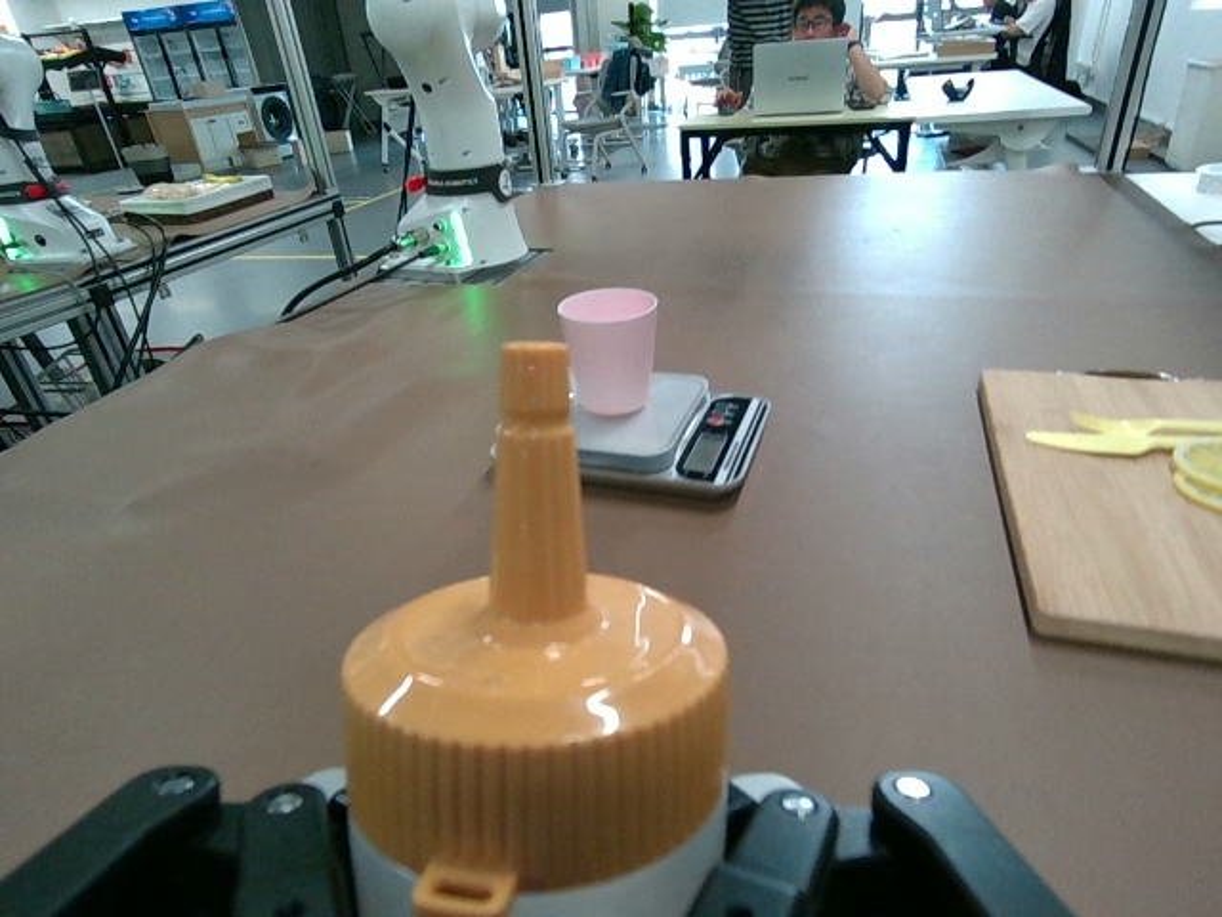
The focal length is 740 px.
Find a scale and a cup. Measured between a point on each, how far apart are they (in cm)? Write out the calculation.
Scale: at (690, 444), depth ≈ 57.5 cm
Cup: at (608, 325), depth ≈ 53.4 cm
Difference in the image plane ≈ 10.5 cm
Depth difference = 57.5 − 53.4 = 4.1 cm
Distance = √(difference in the image plane² + depth difference²) = √(10.5² + 4.1²) = 11.3 cm
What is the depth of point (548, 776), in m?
0.078
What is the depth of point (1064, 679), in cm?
37.6
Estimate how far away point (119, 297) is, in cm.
141.8
